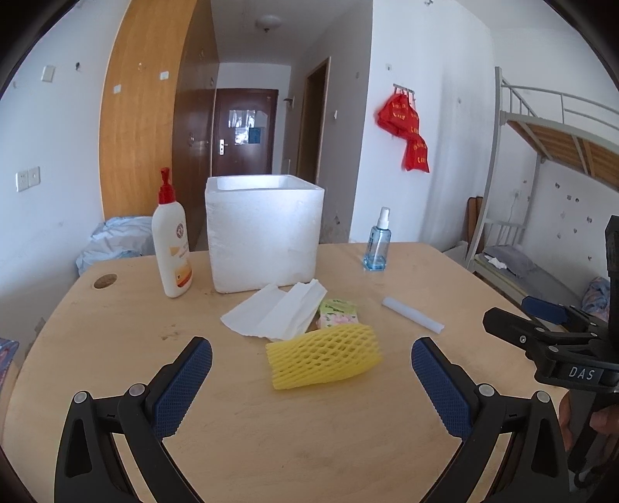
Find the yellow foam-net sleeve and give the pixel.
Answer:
[324, 360]

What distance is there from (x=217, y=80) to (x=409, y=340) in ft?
14.06

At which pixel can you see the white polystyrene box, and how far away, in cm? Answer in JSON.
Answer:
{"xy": [264, 234], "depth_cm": 33.7}

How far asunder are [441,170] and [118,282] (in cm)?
222.2

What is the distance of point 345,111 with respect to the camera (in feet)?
5.23

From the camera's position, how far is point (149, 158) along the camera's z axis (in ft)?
3.81

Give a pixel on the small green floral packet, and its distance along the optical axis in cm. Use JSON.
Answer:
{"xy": [337, 312], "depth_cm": 31.3}

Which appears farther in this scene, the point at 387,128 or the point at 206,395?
the point at 387,128

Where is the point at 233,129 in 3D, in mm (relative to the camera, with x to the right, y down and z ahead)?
(-1251, -2263, 3232)

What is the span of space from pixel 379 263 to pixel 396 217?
1512 mm

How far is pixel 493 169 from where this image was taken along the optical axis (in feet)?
3.55

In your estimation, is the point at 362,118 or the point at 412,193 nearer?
the point at 362,118

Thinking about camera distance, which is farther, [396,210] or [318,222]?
[396,210]

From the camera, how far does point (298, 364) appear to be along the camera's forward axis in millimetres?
219

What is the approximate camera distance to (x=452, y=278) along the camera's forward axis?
0.48 meters

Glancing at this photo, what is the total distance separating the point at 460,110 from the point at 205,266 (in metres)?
2.35

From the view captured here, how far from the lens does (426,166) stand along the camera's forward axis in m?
1.57

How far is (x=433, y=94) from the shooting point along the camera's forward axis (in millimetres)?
1349

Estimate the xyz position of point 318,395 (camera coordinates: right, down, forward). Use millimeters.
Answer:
(8, 129, 220)

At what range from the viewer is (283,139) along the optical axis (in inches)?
139.93
